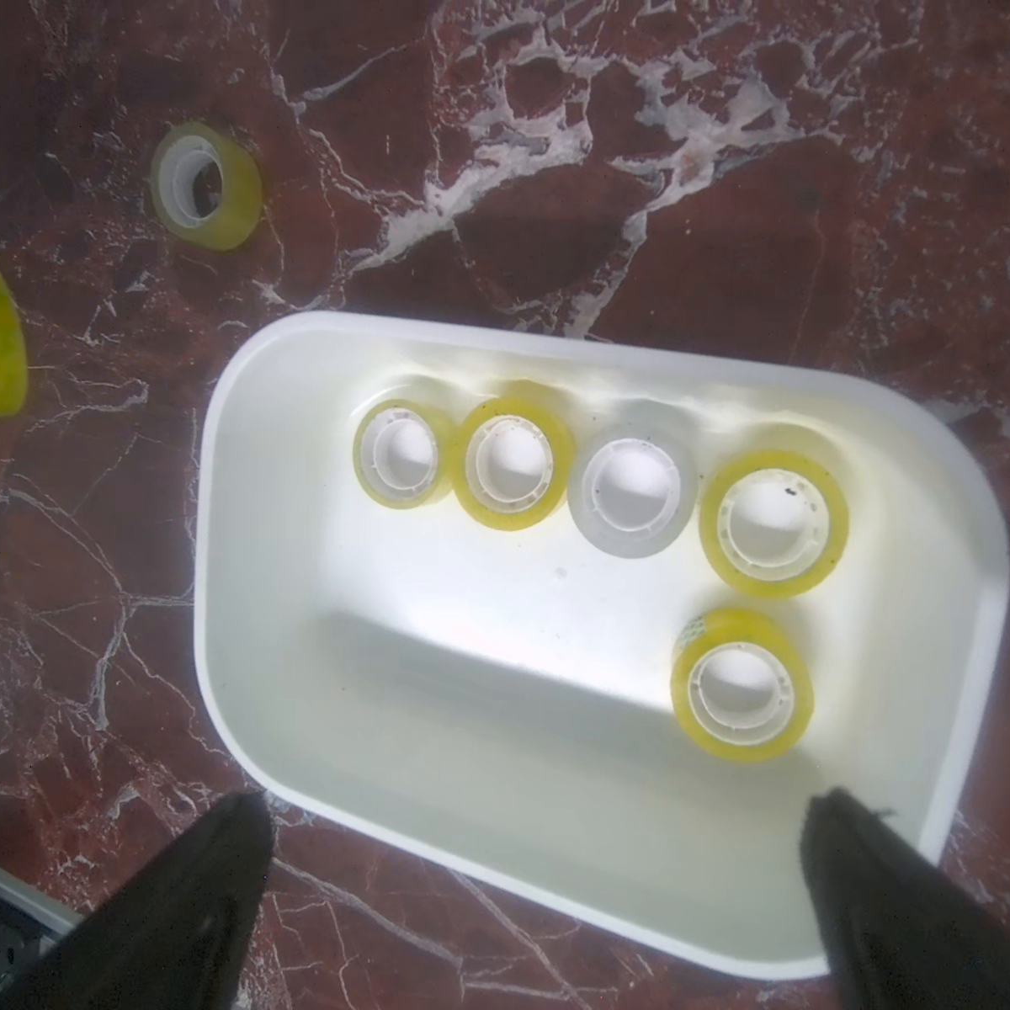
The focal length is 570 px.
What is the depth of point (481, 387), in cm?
23.4
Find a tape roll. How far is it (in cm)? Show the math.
Location: (189, 149)
Edges: (175, 235), (233, 142)
Size in pixels = √((233 − 175)² + (235 − 142)²) = 110 px
Actual size ≈ 4.6 cm
Distance = focal length × actual size ÷ size in pixels = 570 × 4.6 ÷ 110 = 23.8 cm
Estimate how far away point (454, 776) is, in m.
0.221
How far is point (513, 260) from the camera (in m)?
0.230
